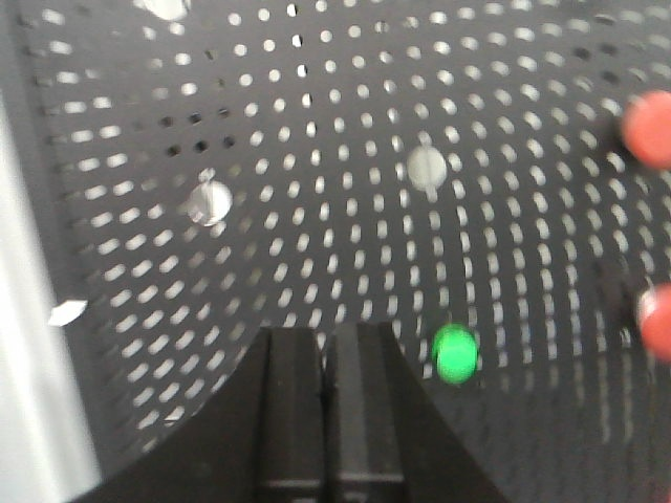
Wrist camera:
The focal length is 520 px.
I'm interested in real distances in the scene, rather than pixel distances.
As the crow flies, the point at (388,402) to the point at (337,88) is 23 cm.
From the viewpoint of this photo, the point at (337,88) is 29 cm away.
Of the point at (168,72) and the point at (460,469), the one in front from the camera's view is the point at (460,469).
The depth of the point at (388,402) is 8 cm.
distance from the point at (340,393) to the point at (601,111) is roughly 28 cm
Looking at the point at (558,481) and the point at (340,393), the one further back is the point at (558,481).
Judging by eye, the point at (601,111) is 30 cm from the camera.
